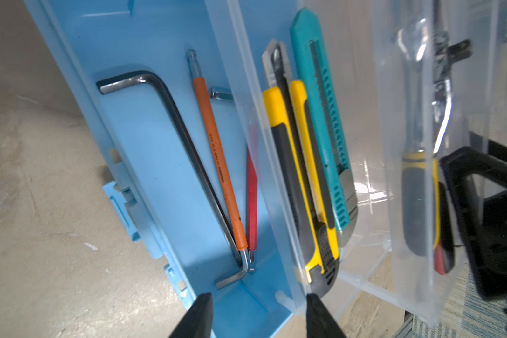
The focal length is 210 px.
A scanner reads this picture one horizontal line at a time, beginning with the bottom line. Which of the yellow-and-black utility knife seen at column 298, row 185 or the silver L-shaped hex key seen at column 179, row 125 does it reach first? The yellow-and-black utility knife
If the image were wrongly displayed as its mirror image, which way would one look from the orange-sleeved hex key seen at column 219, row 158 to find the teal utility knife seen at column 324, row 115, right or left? Left
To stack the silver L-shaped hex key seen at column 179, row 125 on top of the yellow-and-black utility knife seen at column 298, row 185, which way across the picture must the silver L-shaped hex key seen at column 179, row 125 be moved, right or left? Right
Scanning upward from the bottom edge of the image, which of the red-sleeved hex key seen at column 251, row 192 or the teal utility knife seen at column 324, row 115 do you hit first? The red-sleeved hex key
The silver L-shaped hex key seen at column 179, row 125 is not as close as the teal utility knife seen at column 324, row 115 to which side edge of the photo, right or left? Right
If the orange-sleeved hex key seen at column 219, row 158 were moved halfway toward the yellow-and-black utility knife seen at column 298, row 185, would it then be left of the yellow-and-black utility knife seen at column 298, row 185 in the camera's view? Yes
